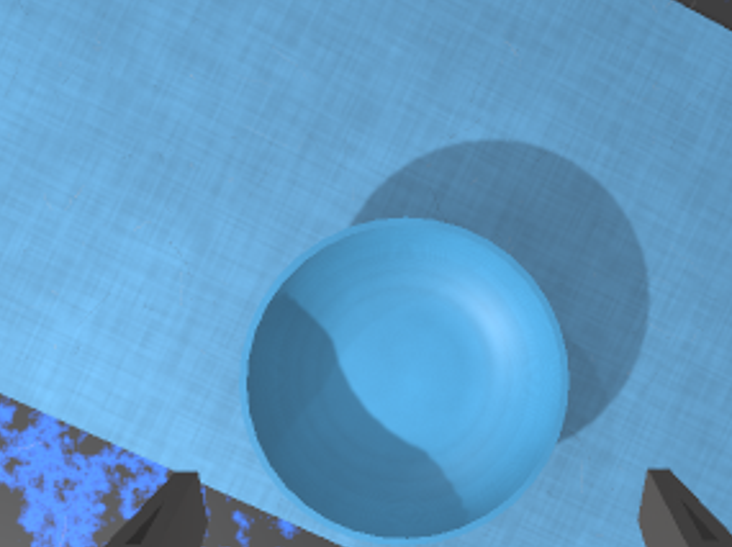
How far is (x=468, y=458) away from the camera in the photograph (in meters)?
0.307

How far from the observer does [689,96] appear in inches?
12.50

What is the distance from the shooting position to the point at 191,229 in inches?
12.76

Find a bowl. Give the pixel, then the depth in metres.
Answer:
(404, 381), 0.315 metres

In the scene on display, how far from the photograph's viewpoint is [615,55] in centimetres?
31.9

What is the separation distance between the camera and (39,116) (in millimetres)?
328

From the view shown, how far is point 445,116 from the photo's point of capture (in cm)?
32.1

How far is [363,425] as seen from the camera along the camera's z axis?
12.40 inches

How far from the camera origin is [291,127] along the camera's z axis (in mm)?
324
